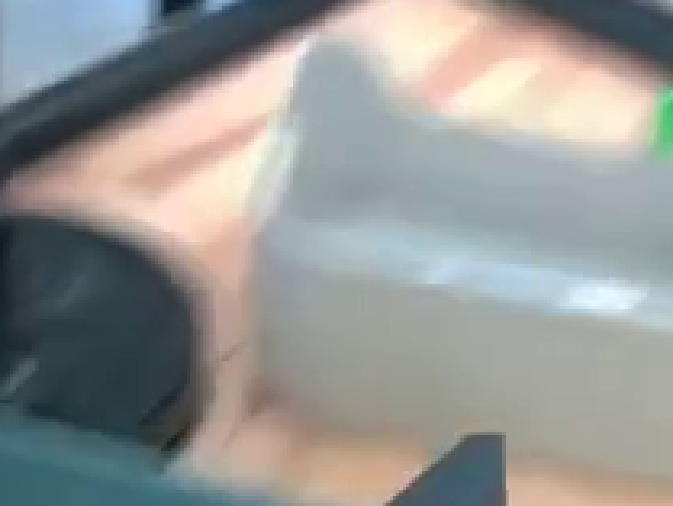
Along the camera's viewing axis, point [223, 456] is 35.5 cm out.
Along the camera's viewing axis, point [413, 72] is 58.1 cm out.
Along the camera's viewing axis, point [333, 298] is 32.9 cm out.
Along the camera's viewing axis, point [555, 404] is 34.2 cm out.
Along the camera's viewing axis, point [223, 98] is 53.0 cm out.
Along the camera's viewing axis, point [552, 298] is 31.3 cm out.
